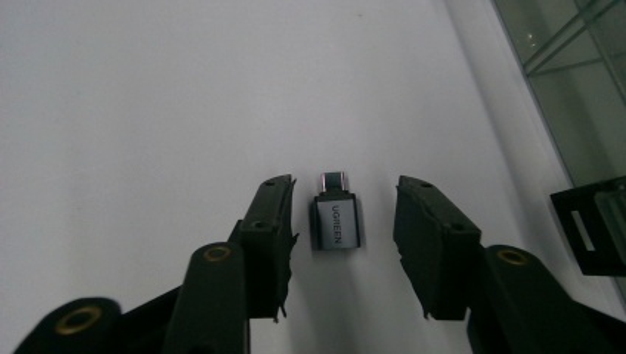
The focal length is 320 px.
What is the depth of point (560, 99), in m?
0.106
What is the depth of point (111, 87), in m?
0.129
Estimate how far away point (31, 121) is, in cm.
12.8
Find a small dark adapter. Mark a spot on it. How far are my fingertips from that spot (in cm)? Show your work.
Where the fingertips would meet: at (337, 195), depth ~ 11.2 cm
Small dark adapter: at (335, 221), depth ~ 10.7 cm
Forward = object depth - fingertip depth = 10.7 - 11.2 = -0.5 cm
Right of the fingertips ~ -0.1 cm
Down from the fingertips ~ 0.9 cm
Total distance = sqrt(forward**2 + right**2 + down**2) = sqrt((-0.5)**2 + (-0.1)**2 + 0.9**2) = 1.0 cm
